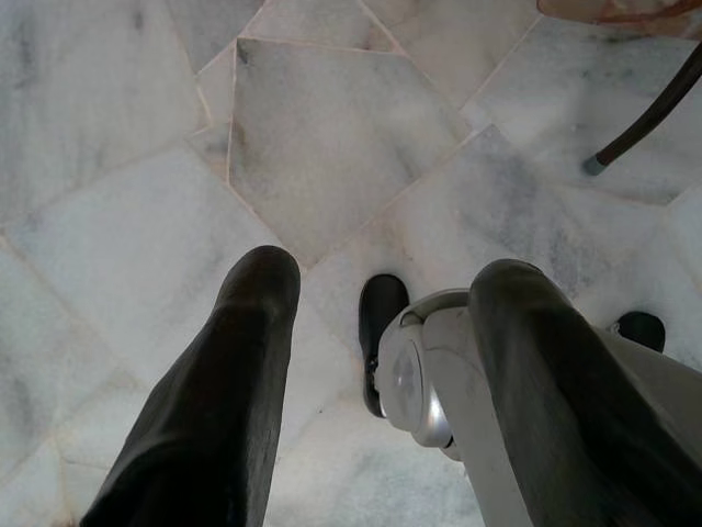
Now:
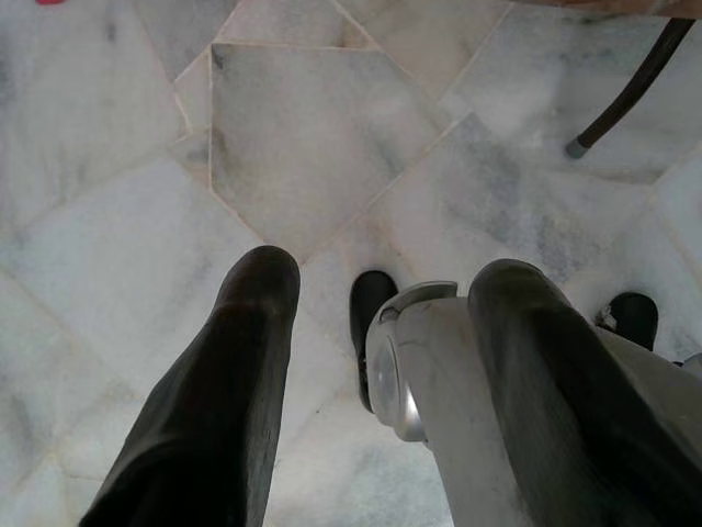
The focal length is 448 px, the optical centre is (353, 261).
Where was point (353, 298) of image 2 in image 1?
[363, 300]
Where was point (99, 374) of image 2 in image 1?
[103, 361]
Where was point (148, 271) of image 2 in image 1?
[159, 261]
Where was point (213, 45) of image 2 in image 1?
[239, 40]
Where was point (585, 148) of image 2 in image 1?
[602, 166]
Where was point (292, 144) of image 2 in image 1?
[311, 143]
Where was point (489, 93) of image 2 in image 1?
[511, 105]
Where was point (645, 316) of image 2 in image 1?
[652, 335]
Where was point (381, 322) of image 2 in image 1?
[401, 326]
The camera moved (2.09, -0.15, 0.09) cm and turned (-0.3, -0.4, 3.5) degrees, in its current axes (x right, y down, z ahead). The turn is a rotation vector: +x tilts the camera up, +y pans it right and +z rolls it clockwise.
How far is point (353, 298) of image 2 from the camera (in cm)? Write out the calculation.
In image 1: (363, 300)
Lens distortion: small
Corrected for the turn = (363, 300) rotated by (0.3, 0.4, -3.5) degrees = (368, 297)
Parallax in x = 368 - 353 = 15 px
Pixels from centre = 368 - 353 = 15 px
Depth = (focal length * move right - pixels from centre * move ahead) / parallax = (448 * 2.09 - 15 * 0.09) / 15 = (936.32 - 1.35) / 15 = 934.97 / 15 = 62.3 cm
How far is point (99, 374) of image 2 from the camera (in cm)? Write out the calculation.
In image 1: (103, 361)
Lens distortion: small
Corrected for the turn = (103, 361) rotated by (0.3, 0.4, -3.5) degrees = (114, 373)
Parallax in x = 114 - 99 = 15 px
Pixels from centre = 114 - 353 = -239 px
Depth = (focal length * move right - pixels from centre * move ahead) / parallax = (448 * 2.09 - (-239) * 0.09) / 15 = (936.32 - (-21.51)) / 15 = 957.83 / 15 = 63.9 cm
